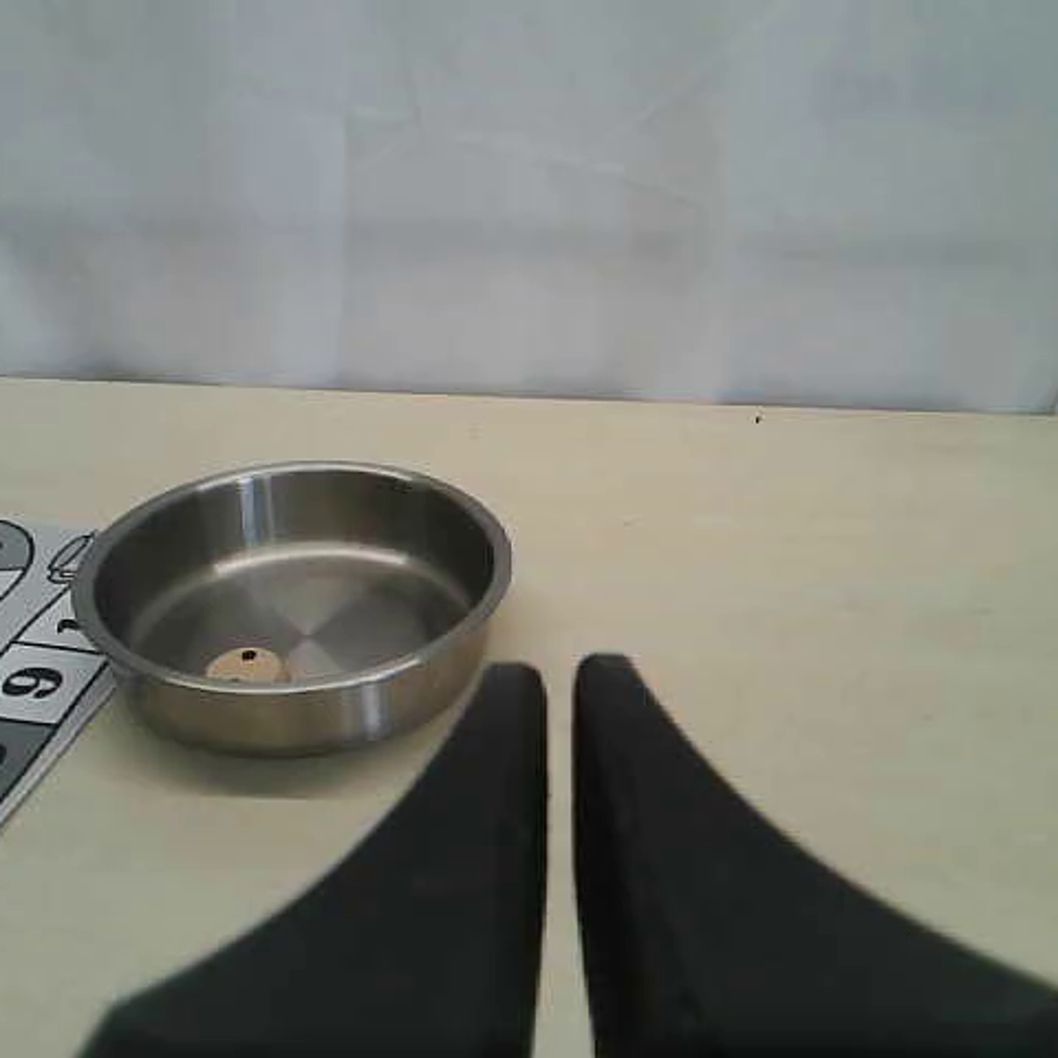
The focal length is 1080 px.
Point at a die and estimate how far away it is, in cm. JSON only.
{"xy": [247, 662], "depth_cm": 42.0}
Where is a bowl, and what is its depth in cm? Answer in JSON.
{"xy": [322, 710], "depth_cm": 39.1}
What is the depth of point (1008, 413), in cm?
72.1
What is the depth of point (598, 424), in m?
0.692
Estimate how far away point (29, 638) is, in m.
0.480
